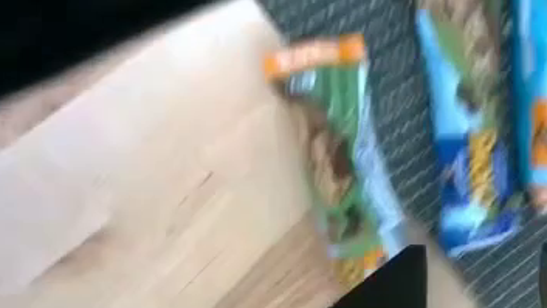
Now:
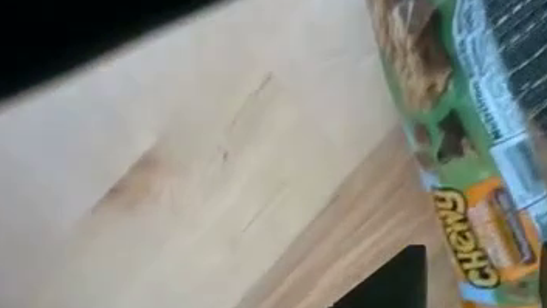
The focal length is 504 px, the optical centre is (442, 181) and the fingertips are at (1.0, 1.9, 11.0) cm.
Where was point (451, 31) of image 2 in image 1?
[353, 151]
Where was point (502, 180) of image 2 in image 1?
[385, 250]
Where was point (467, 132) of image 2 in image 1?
[361, 218]
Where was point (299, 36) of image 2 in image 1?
[237, 148]
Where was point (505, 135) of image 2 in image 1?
[387, 219]
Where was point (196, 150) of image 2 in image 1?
[143, 228]
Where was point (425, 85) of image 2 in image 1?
[335, 188]
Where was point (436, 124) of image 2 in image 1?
[342, 213]
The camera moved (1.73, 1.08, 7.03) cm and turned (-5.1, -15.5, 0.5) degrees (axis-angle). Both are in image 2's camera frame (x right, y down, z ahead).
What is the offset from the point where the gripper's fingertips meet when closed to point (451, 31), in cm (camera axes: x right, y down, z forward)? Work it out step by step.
Same point in image 1: (353, 151)
Lens distortion: small
Corrected for the turn = (353, 151) rotated by (5.1, 15.5, -0.5) degrees = (490, 106)
Parallax in y = 106 - 31 = 75 px
Pixels from centre = 106 - 181 = -75 px
Depth = (focal length * move down - pixels from centre * move ahead) / parallax = (504 * 1.08 - (-75) * 7.03) / 75 = (544.32 - (-527.25)) / 75 = 1071.57 / 75 = 14.3 cm
Right of the camera = (x - centre x) * depth / focal length = (451 - 442) * 14.3 / 504 = 0.3 cm
Down from the camera = (y - centre y) * depth / focal length = (31 - 181) * 14.3 / 504 = -4.3 cm
From the fingertips = (right, down, depth) - fingertips = (0.3, -4.3, 14.3) - (1.0, 1.9, 11.0) = (-0.7, -6.2, 3.3) cm
Between the fingers? no
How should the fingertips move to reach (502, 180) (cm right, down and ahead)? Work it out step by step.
Same point in image 1: (385, 250)
Lens distortion: small
Corrected for the turn = (385, 250) rotated by (5.1, 15.5, -0.5) degrees = (523, 205)
Parallax in y = 205 - 180 = 25 px
Pixels from centre = 205 - 181 = 24 px
Depth = (focal length * move down - pixels from centre * move ahead) / parallax = (504 * 1.08 - 24 * 7.03) / 25 = (544.32 - 168.72) / 25 = 375.6 / 25 = 15.0 cm
Right of the camera = (x - centre x) * depth / focal length = (502 - 442) * 15.0 / 504 = 1.8 cm
Down from the camera = (y - centre y) * depth / focal length = (180 - 181) * 15.0 / 504 = 0.0 cm
From the fingertips = (right, down, depth) - fingertips = (1.8, 0.0, 15.0) - (1.0, 1.9, 11.0) = (0.8, -1.9, 4.0) cm
Between the fingers? no
